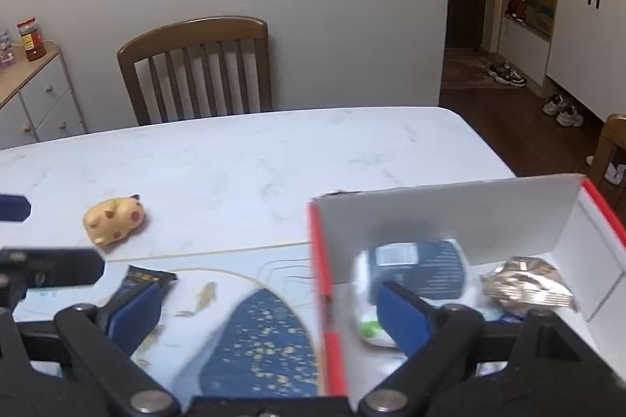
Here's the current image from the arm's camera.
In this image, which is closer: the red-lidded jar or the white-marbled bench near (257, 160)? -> The white-marbled bench
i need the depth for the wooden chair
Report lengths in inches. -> Approx. 48.2 in
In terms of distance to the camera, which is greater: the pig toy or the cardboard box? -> The pig toy
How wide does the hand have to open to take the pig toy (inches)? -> Approx. 2.1 in
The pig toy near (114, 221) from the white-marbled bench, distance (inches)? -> Approx. 8.7 in
